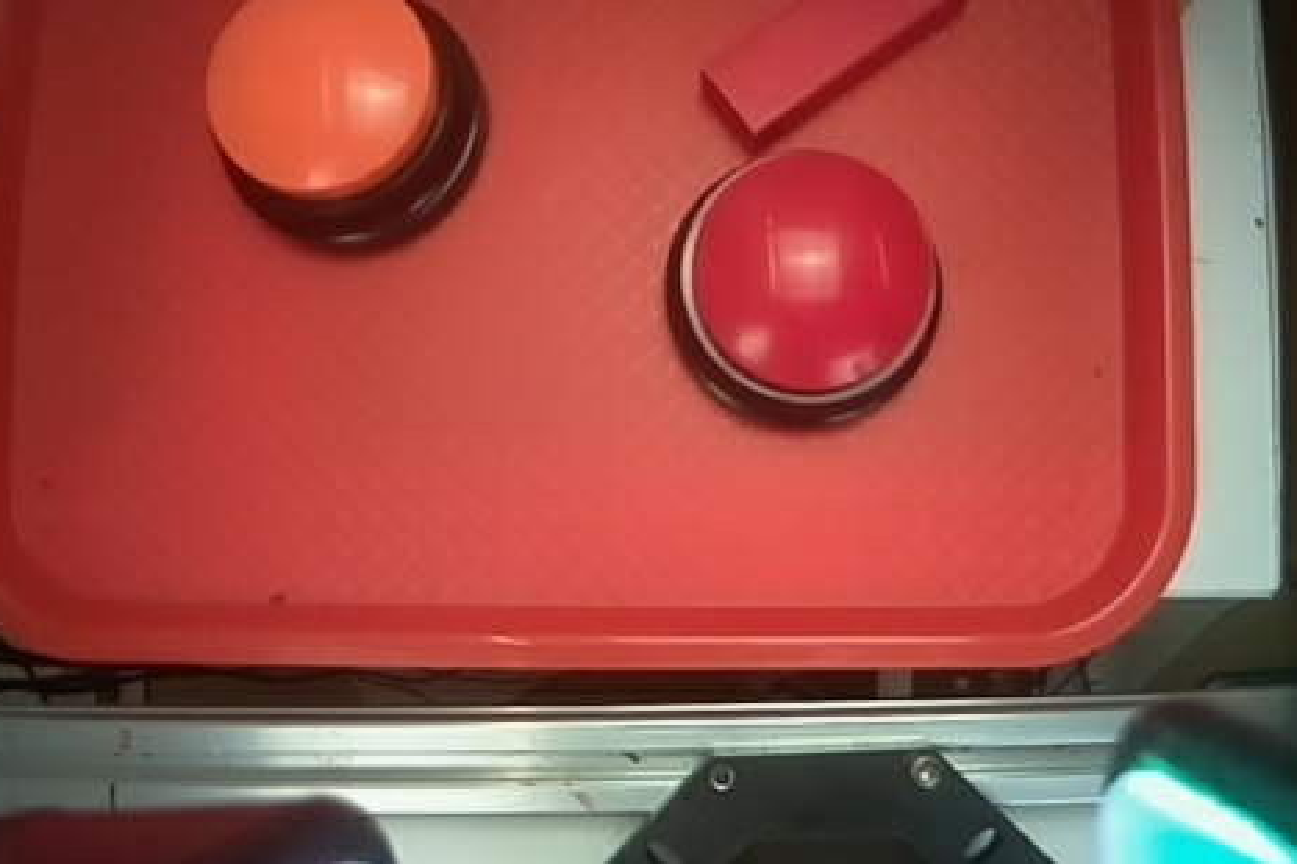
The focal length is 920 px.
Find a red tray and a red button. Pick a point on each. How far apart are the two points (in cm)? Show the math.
Red tray: pixel (1140, 404), depth ≈ 29.8 cm
Red button: pixel (812, 279), depth ≈ 26.8 cm
Offset across the image ≈ 11.4 cm
Depth offset = 29.8 − 26.8 = 3.0 cm
Distance = √(offset across the image² + depth offset²) = √(11.4² + 3.0²) = 11.8 cm
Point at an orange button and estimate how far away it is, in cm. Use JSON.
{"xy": [331, 93], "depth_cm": 26.2}
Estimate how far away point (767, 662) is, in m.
0.29
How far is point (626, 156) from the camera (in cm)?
29.9
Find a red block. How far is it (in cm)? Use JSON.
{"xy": [834, 34], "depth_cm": 29.0}
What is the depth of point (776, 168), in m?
0.27
